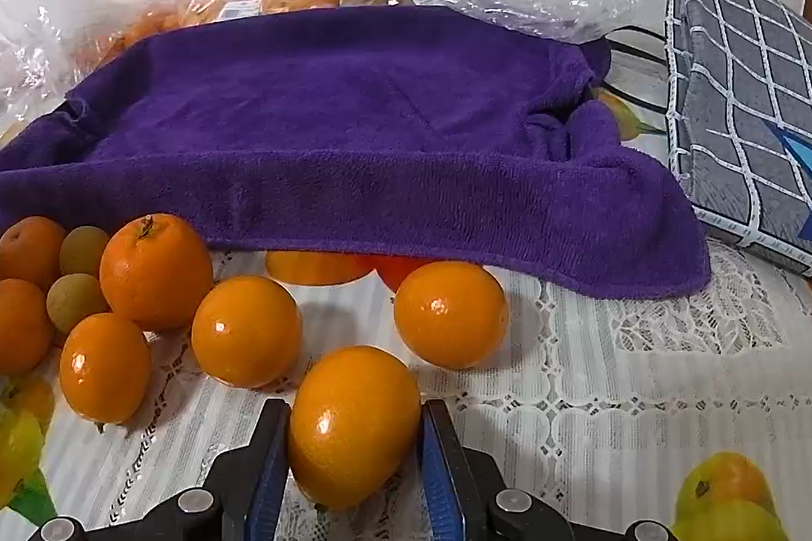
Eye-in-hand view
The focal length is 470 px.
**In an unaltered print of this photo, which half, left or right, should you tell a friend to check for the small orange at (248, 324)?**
Left

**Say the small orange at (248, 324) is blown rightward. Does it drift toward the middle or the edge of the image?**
The middle

